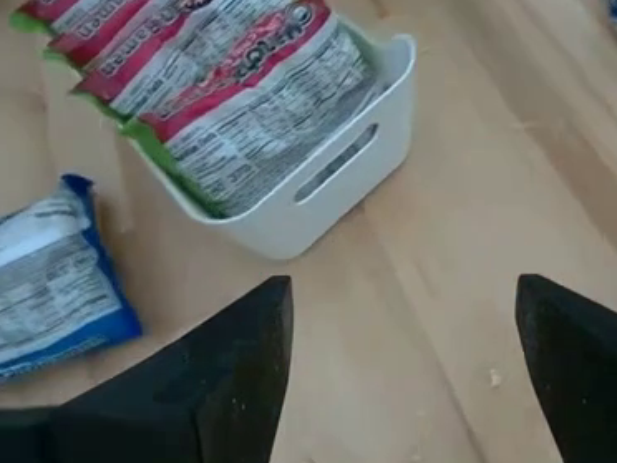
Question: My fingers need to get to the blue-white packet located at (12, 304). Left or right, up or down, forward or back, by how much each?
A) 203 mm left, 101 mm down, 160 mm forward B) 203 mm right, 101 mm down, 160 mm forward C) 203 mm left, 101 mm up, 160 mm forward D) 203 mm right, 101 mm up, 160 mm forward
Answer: A

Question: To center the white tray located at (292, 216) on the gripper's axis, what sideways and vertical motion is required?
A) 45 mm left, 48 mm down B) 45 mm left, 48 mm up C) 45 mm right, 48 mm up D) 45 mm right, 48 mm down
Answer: A

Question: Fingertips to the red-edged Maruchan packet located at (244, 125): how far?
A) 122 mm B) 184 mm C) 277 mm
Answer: B

